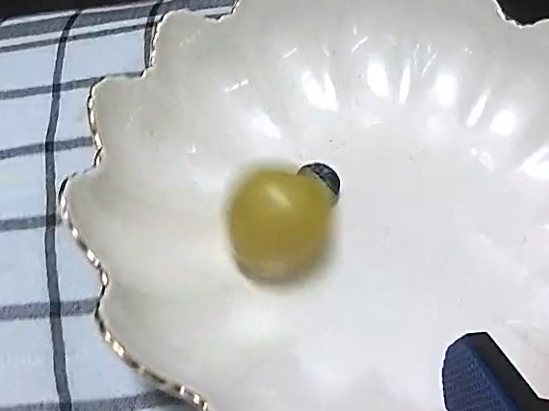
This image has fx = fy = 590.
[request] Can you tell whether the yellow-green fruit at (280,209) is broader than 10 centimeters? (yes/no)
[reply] no
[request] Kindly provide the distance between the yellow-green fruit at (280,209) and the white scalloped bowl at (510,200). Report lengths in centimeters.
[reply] about 14.1 centimeters
